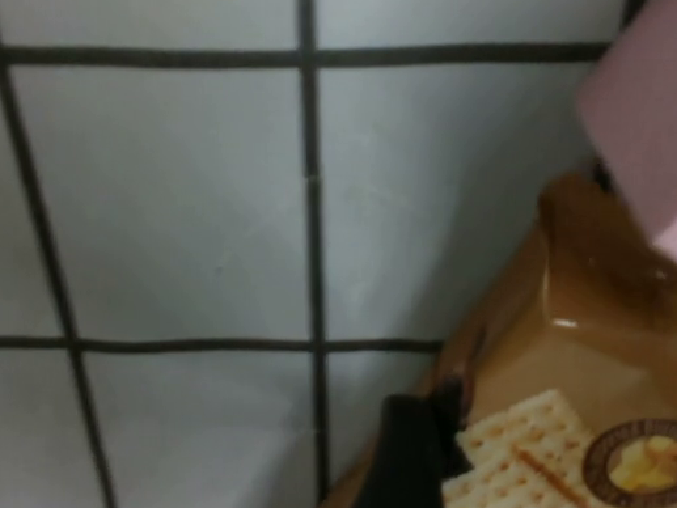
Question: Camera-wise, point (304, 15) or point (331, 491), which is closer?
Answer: point (304, 15)

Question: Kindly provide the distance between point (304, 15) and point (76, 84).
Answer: 3.4cm

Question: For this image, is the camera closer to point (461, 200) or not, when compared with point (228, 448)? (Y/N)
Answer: Y

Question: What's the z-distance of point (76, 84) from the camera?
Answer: 11.0cm

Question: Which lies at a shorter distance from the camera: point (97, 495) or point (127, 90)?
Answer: point (127, 90)

